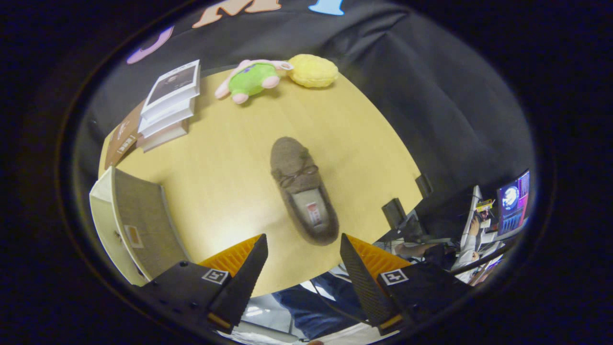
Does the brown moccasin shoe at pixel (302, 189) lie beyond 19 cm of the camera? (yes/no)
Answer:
Yes
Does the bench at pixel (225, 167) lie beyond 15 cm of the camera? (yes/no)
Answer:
Yes
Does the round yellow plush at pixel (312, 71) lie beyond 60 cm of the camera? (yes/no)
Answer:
No
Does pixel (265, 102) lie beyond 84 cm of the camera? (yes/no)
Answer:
No
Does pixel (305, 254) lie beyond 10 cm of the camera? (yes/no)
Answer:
Yes
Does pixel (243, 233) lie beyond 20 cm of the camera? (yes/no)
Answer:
Yes
